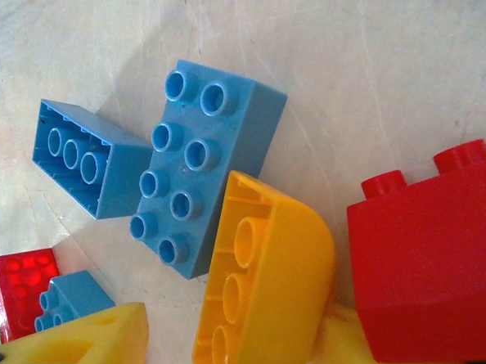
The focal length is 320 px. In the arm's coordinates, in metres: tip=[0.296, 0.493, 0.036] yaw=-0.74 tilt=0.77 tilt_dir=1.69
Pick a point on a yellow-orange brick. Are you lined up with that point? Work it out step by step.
Yellow-orange brick: at (265, 295)
Where the gripper would land, going straight down: (225, 318)
Error right in the image: about 0.020 m
Error up in the image: about 0.013 m
Image right, in the arm's axes = (cos(yaw), sin(yaw)) = (cos(-0.74), sin(-0.74)) = (0.738, -0.674)
Image up, in the arm's axes = (-sin(yaw), cos(yaw)) = (0.674, 0.738)
Move = error right * image right + error up * image up = 0.020 * (0.738, -0.674) + 0.013 * (0.674, 0.738) = (0.024, -0.004) m
Target = tip + move = (0.296, 0.493) + (0.024, -0.004) = (0.320, 0.489) m
Distance to move = sqrt(0.024^2 + (-0.004)^2) = 0.024 m
Lined up (within 0.02 m)? 0.024 >= 0.02, so no
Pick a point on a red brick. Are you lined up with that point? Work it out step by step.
Red brick: at (420, 271)
Where the gripper would land, going straight down: (225, 318)
Error right in the image: about 0.050 m
Error up in the image: about 0.021 m
Image right, in the arm's axes = (cos(yaw), sin(yaw)) = (cos(-0.74), sin(-0.74)) = (0.738, -0.674)
Image up, in the arm's axes = (-sin(yaw), cos(yaw)) = (0.674, 0.738)
Move = error right * image right + error up * image up = 0.050 * (0.738, -0.674) + 0.021 * (0.674, 0.738) = (0.051, -0.018) m
Target = tip + move = (0.296, 0.493) + (0.051, -0.018) = (0.347, 0.475) m
Distance to move = sqrt(0.051^2 + (-0.018)^2) = 0.054 m
Lined up (within 0.02 m)? 0.054 >= 0.02, so no
